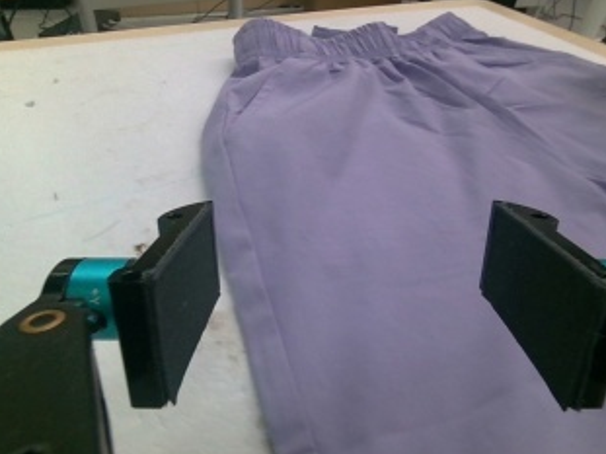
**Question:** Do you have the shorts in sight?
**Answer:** yes

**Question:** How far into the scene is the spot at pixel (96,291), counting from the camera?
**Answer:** 7.8 cm from the camera.

